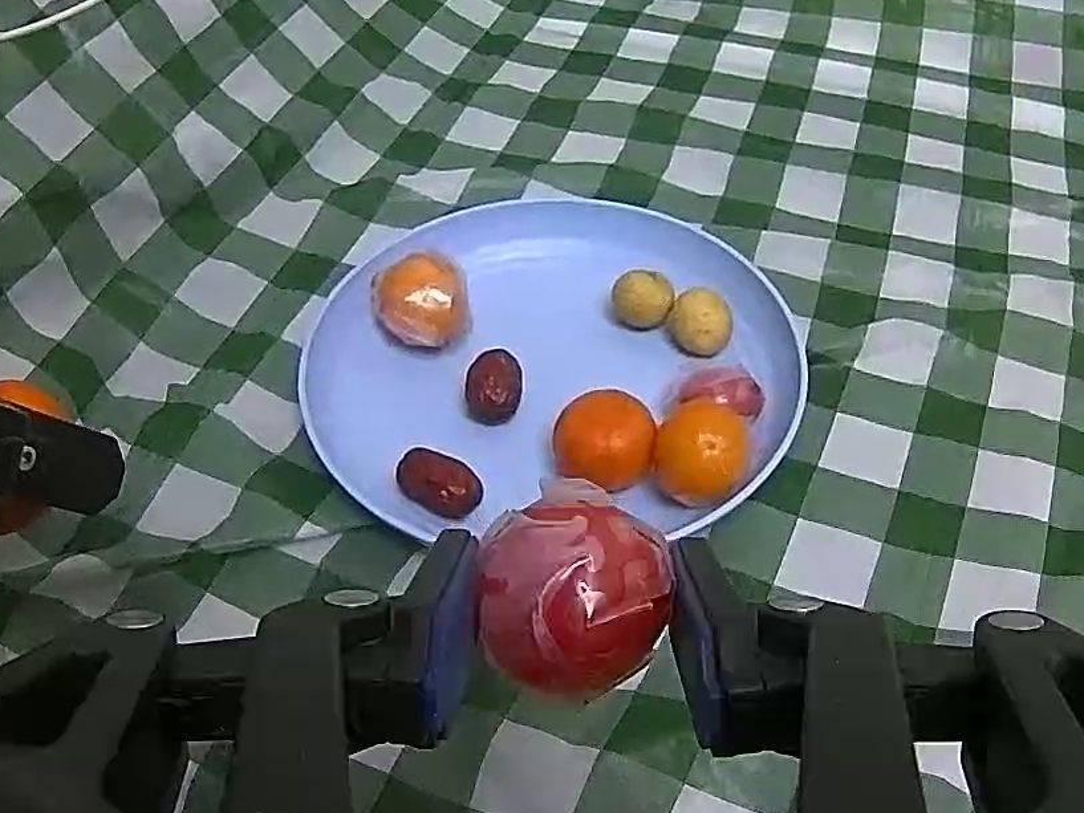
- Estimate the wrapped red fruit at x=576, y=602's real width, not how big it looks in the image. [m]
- About 0.028 m, judging by the image.
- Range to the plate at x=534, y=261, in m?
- The camera is 0.447 m from the plate at x=534, y=261.
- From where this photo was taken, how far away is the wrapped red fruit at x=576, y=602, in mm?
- 127 mm from the camera.
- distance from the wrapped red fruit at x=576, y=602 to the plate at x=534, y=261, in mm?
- Somewhere around 327 mm.
